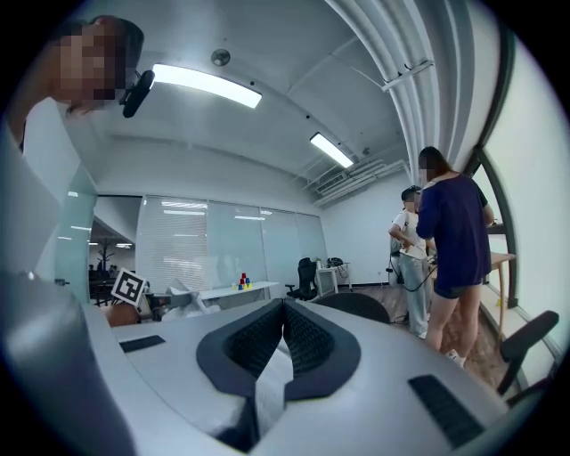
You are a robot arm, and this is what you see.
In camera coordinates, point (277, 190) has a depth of 3.441 meters.
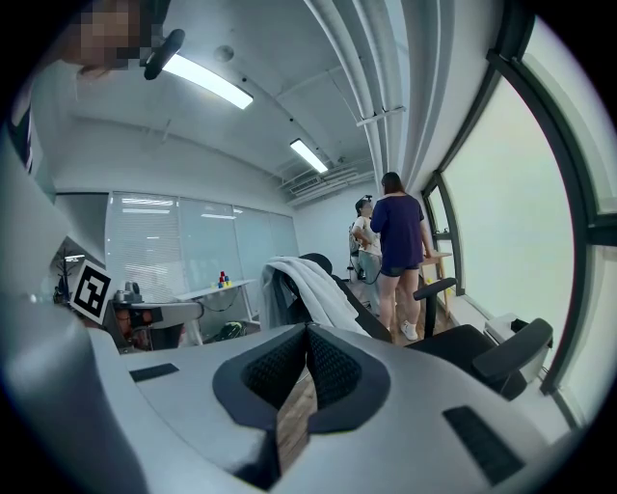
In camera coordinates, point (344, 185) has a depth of 3.818 meters.
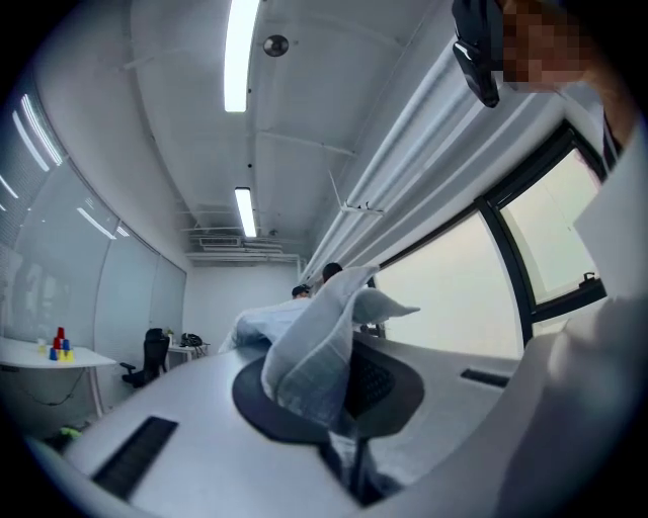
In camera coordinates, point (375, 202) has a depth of 1.188 meters.
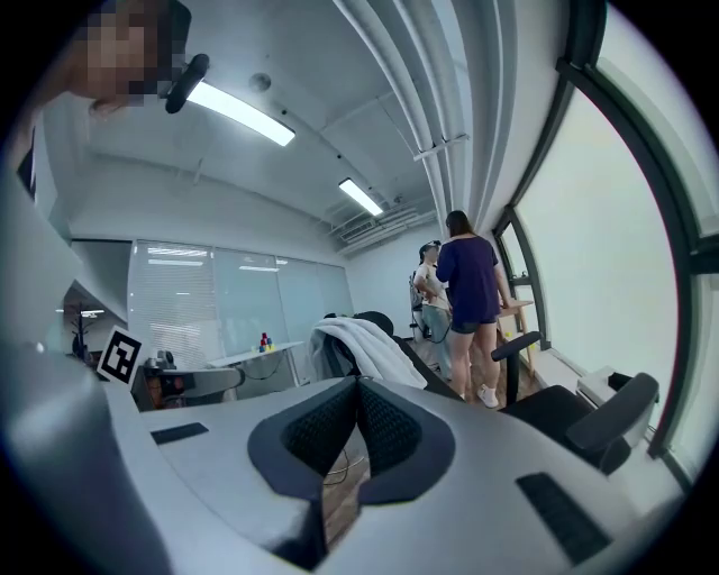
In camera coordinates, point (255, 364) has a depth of 2.149 meters.
